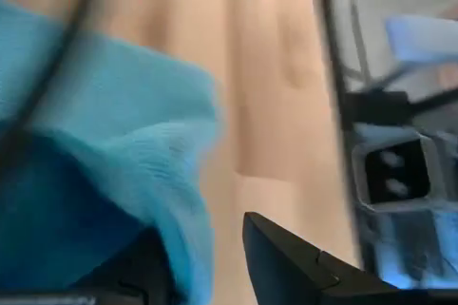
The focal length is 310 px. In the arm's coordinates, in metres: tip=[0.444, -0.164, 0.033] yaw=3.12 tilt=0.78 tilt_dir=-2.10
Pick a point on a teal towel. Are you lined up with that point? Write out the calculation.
Teal towel: at (130, 120)
Going straight down, the gripper lands at: (172, 238)
Gap right in the image: about -0.024 m
Gap up in the image: about 0.054 m
Image right, in the arm's axes = (cos(yaw), sin(yaw)) = (cos(3.12), sin(3.12)) = (-1.000, 0.022)
Image up, in the arm's axes = (-sin(yaw), cos(yaw)) = (-0.022, -1.000)
Move = gap right * image right + gap up * image up = -0.024 * (-1.000, 0.022) + 0.054 * (-0.022, -1.000) = (0.023, -0.055) m
New position = tip + move = (0.444, -0.164) + (0.023, -0.055) = (0.467, -0.219) m
Length of the move = sqrt(0.023^2 + (-0.055)^2) = 0.060 m
Lined up (within 0.02 m)? 0.060 >= 0.02, so no
